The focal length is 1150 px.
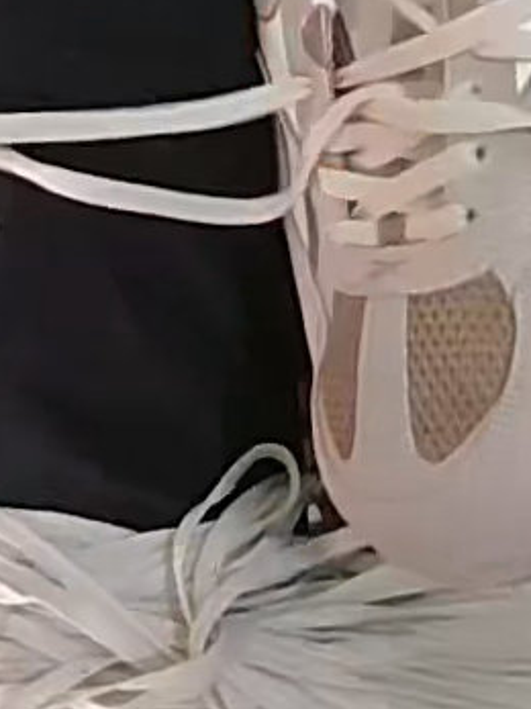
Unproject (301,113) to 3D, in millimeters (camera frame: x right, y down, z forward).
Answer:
(11, -71, 341)

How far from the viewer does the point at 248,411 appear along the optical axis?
0.395m

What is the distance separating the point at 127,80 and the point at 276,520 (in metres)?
0.161

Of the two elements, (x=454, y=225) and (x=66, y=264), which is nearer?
(x=454, y=225)

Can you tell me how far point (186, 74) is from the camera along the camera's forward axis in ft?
1.365

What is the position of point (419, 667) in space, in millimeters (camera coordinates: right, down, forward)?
(49, 99, 358)

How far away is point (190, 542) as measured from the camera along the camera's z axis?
37.6 cm

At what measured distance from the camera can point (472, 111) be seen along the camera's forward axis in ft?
0.959

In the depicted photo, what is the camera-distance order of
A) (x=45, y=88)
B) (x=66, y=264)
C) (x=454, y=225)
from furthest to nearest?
(x=45, y=88), (x=66, y=264), (x=454, y=225)

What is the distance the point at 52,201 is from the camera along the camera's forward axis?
13.54 inches

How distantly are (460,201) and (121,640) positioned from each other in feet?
0.590

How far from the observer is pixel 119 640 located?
0.371 metres

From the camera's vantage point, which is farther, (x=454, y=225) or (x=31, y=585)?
(x=31, y=585)

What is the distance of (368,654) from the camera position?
36.1 cm

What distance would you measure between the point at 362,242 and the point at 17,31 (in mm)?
141

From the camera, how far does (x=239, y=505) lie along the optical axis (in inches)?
15.44

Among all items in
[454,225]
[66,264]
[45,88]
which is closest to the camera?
[454,225]

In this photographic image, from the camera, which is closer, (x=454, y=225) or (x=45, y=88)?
(x=454, y=225)

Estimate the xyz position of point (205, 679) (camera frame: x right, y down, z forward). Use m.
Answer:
(-0.019, 0.102, 0.358)

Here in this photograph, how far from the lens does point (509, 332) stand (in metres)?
0.293

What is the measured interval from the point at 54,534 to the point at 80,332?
0.069 meters

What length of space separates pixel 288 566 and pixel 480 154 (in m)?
0.160
